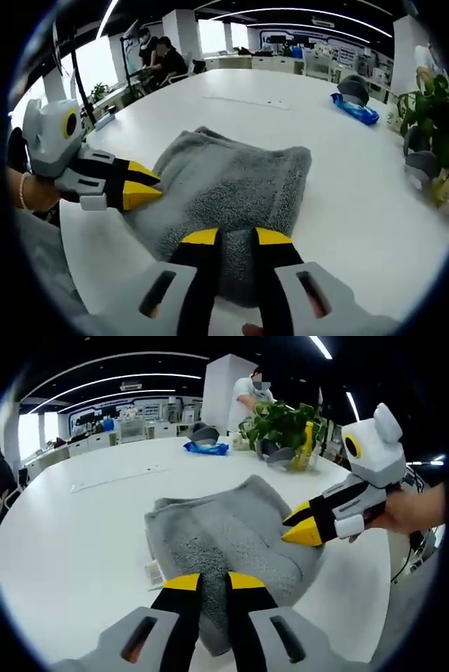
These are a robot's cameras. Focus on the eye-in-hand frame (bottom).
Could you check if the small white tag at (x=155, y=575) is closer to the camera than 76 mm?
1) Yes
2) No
2
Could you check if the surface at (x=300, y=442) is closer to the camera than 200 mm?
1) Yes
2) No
2
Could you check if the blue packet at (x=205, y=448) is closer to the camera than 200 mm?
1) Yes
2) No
2
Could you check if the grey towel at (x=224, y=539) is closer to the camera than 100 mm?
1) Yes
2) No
2
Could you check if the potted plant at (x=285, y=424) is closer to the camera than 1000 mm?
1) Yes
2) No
1
